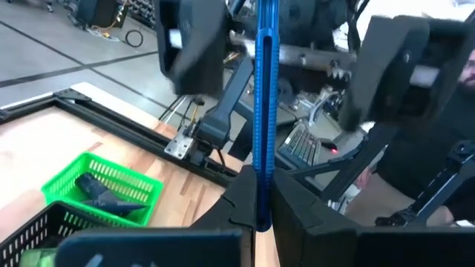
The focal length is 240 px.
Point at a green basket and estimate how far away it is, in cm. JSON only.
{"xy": [136, 188], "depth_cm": 45.2}
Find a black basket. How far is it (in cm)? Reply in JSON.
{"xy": [60, 219], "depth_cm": 33.1}
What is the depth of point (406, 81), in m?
0.130
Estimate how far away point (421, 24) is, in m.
0.121
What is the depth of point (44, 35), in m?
2.806
